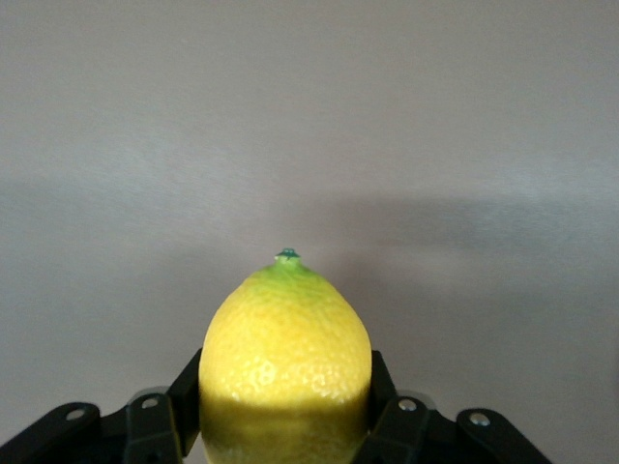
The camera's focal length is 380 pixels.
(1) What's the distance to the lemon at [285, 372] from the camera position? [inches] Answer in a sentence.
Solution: From where the picture was taken, the lemon at [285, 372] is about 4.2in away.
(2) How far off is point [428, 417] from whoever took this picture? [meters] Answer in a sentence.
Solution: The camera sees point [428, 417] at a depth of 0.108m.
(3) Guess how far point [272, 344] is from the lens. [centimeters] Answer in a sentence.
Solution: Point [272, 344] appears at a camera distance of 11.1cm.
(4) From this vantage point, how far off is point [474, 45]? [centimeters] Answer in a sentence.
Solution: Along the camera's viewing axis, point [474, 45] is 22.0cm out.
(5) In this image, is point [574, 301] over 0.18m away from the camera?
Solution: Yes
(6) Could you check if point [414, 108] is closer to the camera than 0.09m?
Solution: No
